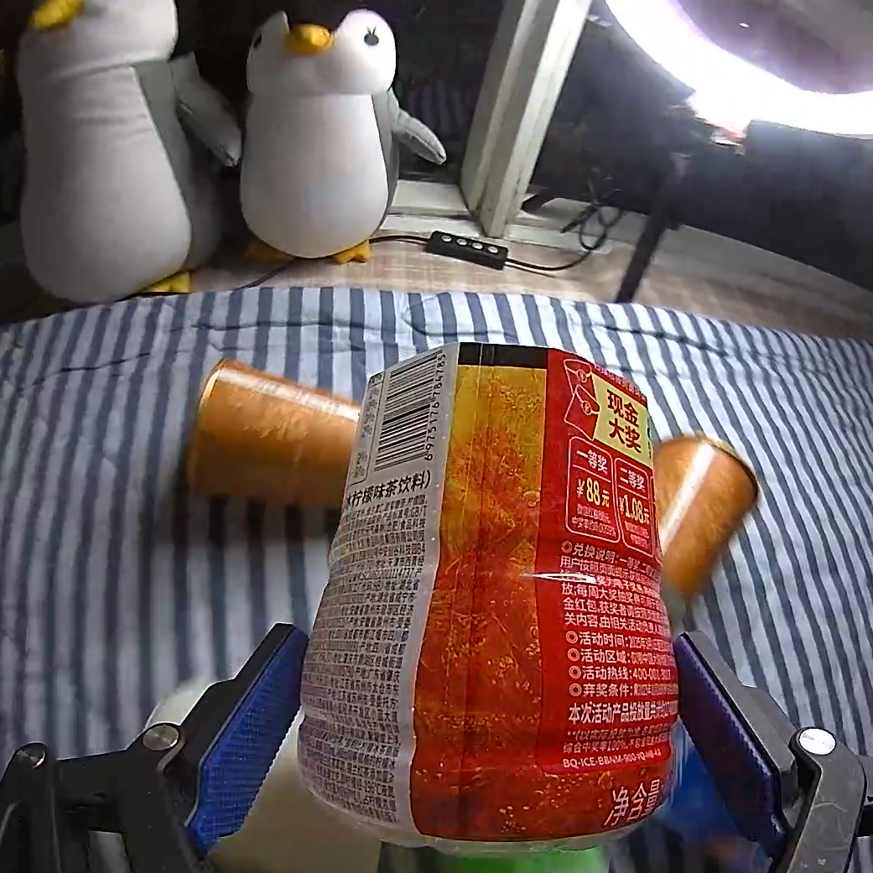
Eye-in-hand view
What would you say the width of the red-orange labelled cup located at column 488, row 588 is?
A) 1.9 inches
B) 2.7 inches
B
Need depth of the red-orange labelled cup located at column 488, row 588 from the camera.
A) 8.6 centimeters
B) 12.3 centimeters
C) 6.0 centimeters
A
